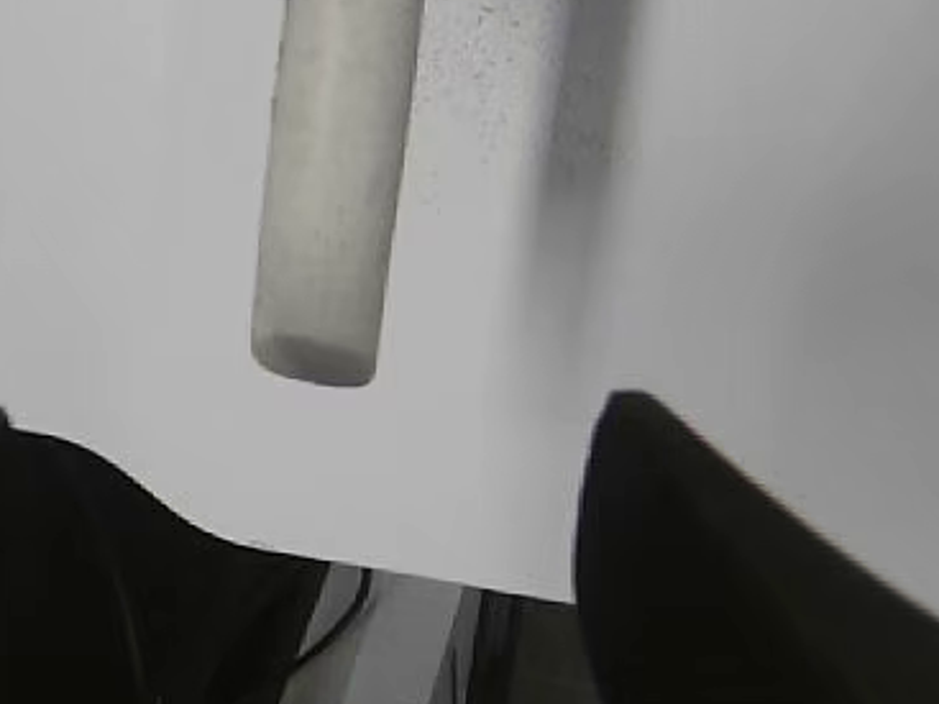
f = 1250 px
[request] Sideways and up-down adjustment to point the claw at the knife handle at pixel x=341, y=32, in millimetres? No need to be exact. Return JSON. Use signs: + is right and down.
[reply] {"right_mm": 6, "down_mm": -31}
